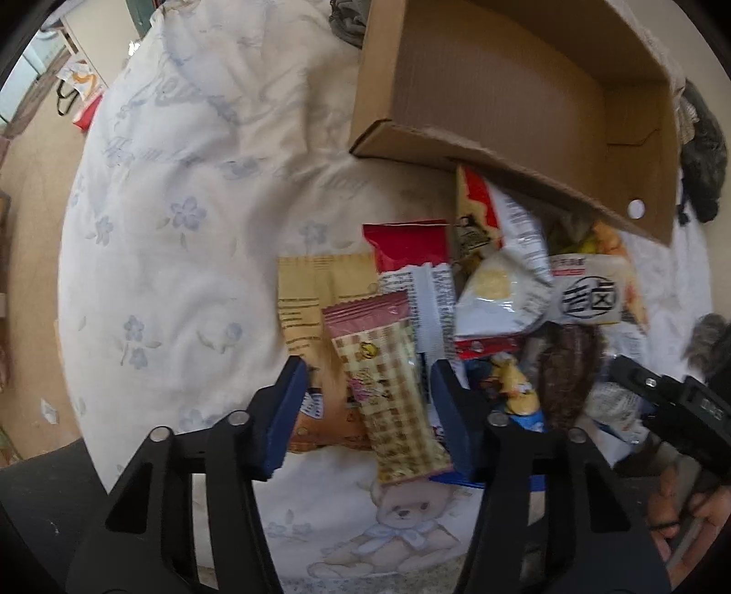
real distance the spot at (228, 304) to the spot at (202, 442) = 88 millimetres
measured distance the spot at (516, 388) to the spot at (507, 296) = 47 millimetres
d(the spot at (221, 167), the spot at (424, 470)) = 201 millimetres
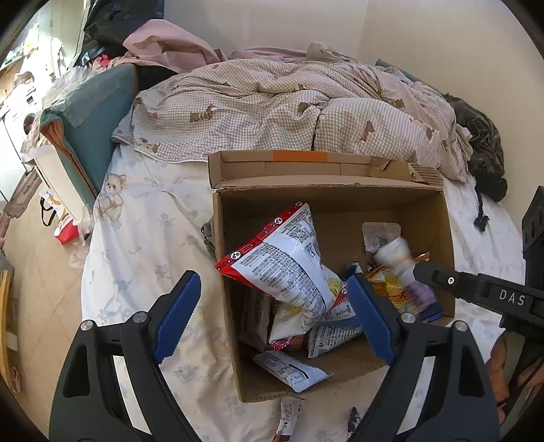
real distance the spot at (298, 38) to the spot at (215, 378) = 1712 millimetres
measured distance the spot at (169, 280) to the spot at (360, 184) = 268 millimetres
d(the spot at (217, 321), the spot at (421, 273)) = 235 millimetres
